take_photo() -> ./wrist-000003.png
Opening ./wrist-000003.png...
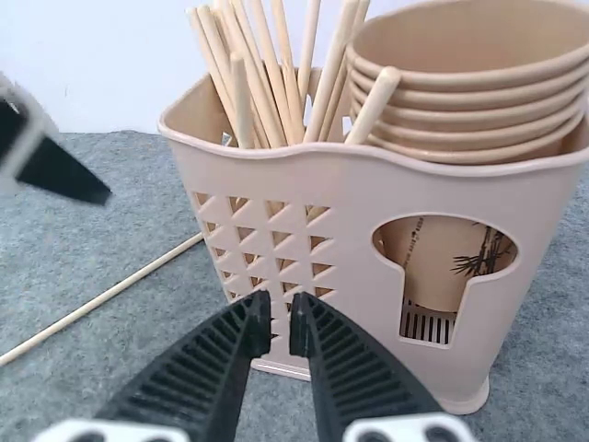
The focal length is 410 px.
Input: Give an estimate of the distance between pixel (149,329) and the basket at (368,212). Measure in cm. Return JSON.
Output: {"answer_cm": 19.9}
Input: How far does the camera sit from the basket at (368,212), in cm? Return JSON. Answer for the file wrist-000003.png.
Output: {"answer_cm": 14.8}
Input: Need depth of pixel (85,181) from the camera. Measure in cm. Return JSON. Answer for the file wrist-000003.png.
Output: {"answer_cm": 21.5}
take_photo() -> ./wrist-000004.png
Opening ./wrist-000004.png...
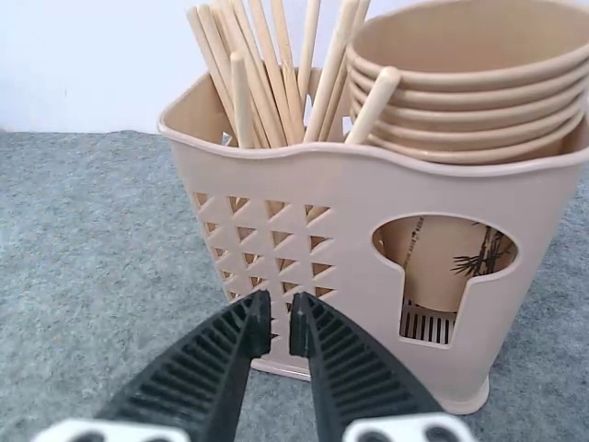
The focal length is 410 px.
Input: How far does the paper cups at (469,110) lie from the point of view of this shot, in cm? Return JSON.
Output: {"answer_cm": 11.4}
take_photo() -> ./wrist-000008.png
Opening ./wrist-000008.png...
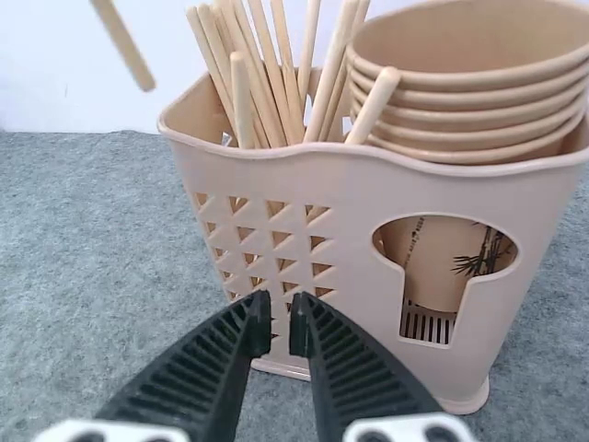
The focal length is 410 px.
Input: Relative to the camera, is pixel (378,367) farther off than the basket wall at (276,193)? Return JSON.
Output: {"answer": false}
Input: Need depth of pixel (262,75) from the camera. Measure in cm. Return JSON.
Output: {"answer_cm": 19.3}
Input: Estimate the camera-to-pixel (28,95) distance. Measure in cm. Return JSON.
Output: {"answer_cm": 50.7}
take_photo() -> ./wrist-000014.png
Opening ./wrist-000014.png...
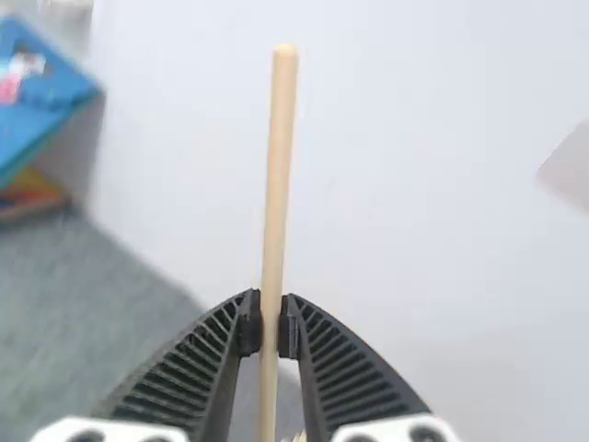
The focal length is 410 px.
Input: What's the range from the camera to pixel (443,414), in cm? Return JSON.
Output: {"answer_cm": 46.7}
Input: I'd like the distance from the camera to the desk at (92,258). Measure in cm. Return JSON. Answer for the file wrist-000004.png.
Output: {"answer_cm": 34.1}
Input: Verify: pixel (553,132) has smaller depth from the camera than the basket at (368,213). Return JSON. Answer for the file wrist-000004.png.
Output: {"answer": true}
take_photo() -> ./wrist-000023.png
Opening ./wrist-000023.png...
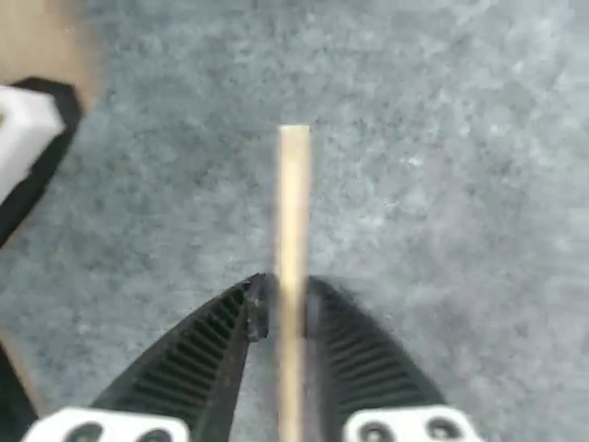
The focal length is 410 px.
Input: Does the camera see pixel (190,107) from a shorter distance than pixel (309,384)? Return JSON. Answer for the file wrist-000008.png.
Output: {"answer": true}
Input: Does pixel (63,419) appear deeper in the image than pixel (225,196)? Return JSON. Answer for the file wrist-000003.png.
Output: {"answer": true}
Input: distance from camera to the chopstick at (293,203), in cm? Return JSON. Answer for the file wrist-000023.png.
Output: {"answer_cm": 12.0}
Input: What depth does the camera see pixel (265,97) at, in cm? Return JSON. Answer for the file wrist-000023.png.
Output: {"answer_cm": 11.6}
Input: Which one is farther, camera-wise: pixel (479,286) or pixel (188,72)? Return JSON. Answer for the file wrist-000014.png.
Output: {"answer": "pixel (188,72)"}
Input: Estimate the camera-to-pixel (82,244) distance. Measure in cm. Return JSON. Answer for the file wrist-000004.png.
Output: {"answer_cm": 35.5}
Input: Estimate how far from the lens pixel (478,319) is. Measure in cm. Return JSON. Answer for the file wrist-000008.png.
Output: {"answer_cm": 17.6}
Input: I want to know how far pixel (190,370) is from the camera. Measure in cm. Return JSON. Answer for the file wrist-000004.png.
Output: {"answer_cm": 9.1}
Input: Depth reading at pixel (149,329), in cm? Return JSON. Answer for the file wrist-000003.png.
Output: {"answer_cm": 28.1}
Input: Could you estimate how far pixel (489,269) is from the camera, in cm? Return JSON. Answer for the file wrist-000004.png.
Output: {"answer_cm": 16.2}
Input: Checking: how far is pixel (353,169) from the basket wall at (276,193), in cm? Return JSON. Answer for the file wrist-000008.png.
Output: {"answer_cm": 3.3}
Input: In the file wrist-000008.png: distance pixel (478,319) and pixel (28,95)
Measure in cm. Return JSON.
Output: {"answer_cm": 56.1}
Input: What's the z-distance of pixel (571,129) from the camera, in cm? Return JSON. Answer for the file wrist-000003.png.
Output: {"answer_cm": 12.6}
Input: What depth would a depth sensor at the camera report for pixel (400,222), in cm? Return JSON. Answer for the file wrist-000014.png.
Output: {"answer_cm": 41.5}
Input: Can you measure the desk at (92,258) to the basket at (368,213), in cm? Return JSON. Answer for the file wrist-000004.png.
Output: {"answer_cm": 27.7}
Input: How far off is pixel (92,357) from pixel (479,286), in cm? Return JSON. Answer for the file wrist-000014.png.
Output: {"answer_cm": 40.6}
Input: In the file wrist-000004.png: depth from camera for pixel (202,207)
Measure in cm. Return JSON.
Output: {"answer_cm": 17.5}
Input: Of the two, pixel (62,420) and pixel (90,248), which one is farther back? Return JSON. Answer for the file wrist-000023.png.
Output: {"answer": "pixel (90,248)"}
